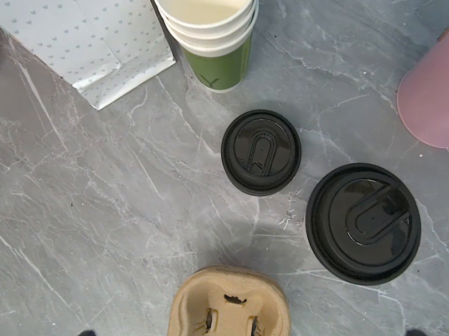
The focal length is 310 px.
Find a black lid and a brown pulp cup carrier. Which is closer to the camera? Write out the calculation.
Black lid: pixel (362, 209), depth ≈ 23.4 cm
Brown pulp cup carrier: pixel (228, 332), depth ≈ 30.4 cm
Depths: 23.4 < 30.4
Answer: black lid
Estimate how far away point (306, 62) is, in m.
0.39
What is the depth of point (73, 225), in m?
0.35
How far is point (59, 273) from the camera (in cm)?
34.1
